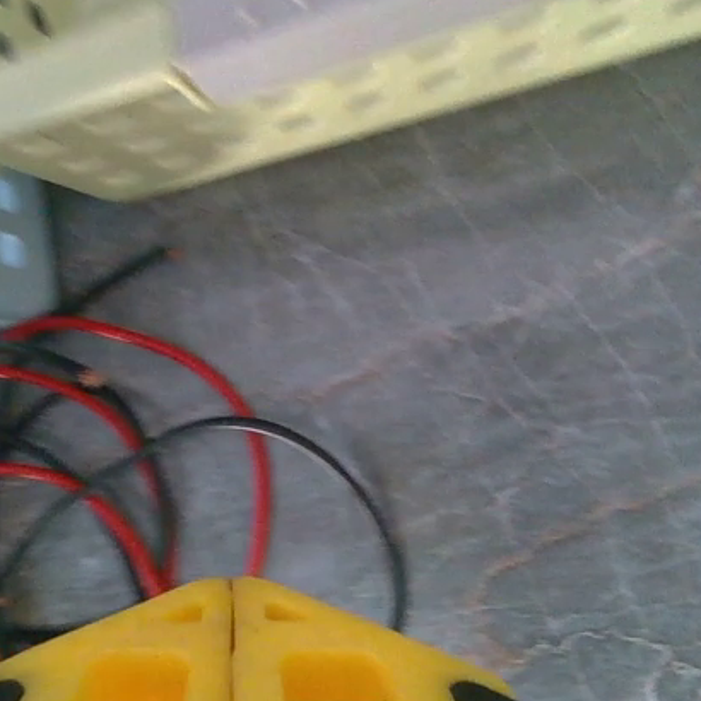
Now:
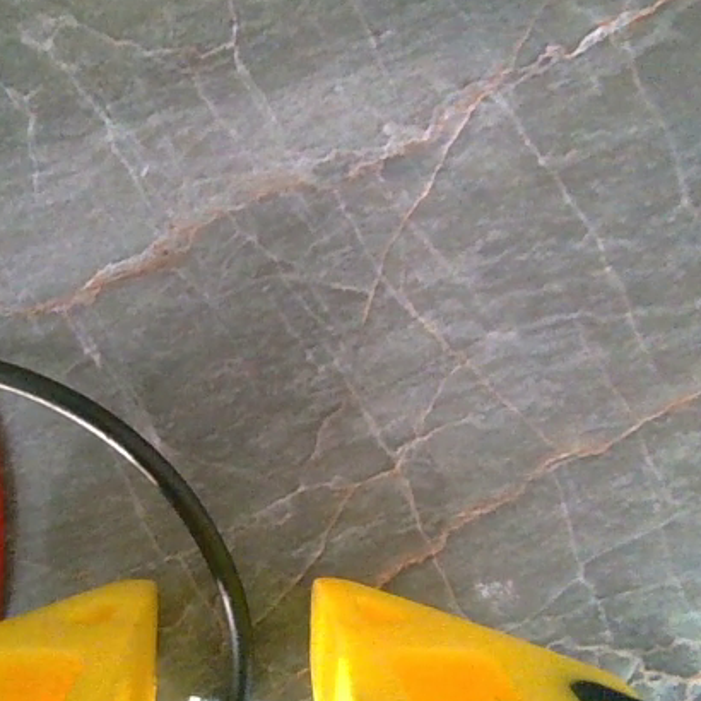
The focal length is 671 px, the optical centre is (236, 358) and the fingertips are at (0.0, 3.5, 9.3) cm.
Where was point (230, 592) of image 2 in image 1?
[393, 567]
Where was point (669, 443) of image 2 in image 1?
[686, 507]
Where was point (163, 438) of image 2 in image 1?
[360, 474]
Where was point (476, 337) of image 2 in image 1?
[550, 429]
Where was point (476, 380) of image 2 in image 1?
[551, 455]
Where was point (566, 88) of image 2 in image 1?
[610, 286]
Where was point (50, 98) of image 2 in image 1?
[308, 287]
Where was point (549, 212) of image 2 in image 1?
[598, 357]
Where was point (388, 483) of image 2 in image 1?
[494, 513]
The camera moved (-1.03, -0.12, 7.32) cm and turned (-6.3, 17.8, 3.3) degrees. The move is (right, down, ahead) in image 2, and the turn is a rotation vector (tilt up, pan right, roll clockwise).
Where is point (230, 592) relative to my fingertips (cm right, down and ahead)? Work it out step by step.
Match in image 1: (393, 567)
Lens distortion: small
Corrected for the turn = (393, 567) rotated by (6.3, -17.8, -3.3) degrees = (189, 481)
Parallax in y = 481 - 592 = -111 px
Pixels from centre = 481 - 358 = 123 px
Depth = (focal length * move down - pixels from centre * move ahead) / parallax = (671 * (-0.12) - 123 * 7.32) / (-111) = (-80.52 - 900.36) / (-111) = -980.88 / (-111) = 8.8 cm
Right of the camera = (x - centre x) * depth / focal length = (230 - 236) * 8.8 / 671 = -0.1 cm
Down from the camera = (y - centre y) * depth / focal length = (592 - 358) * 8.8 / 671 = 3.1 cm
From the fingertips = (right, down, depth) - fingertips = (-0.1, 3.1, 8.8) - (0.0, 3.5, 9.3) = (-0.1, -0.4, -0.5) cm
Would the fingertips close on that exact spot? yes
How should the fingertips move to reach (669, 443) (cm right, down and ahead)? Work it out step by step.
Match in image 1: (686, 507)
Lens distortion: small
Corrected for the turn = (686, 507) rotated by (6.3, -17.8, -3.3) degrees = (429, 399)
Parallax in x = 429 - 669 = -240 px
Pixels from centre = 429 - 236 = 193 px
Depth = (focal length * move right - pixels from centre * move ahead) / parallax = (671 * (-1.03) - 193 * 7.32) / (-240) = (-691.13 - 1412.76) / (-240) = -2103.89 / (-240) = 8.8 cm
Right of the camera = (x - centre x) * depth / focal length = (669 - 236) * 8.8 / 671 = 5.7 cm
Down from the camera = (y - centre y) * depth / focal length = (443 - 358) * 8.8 / 671 = 1.1 cm
From the fingertips = (right, down, depth) - fingertips = (5.7, 1.1, 8.8) - (0.0, 3.5, 9.3) = (5.7, -2.4, -0.5) cm
Would the fingertips close on that exact spot? no
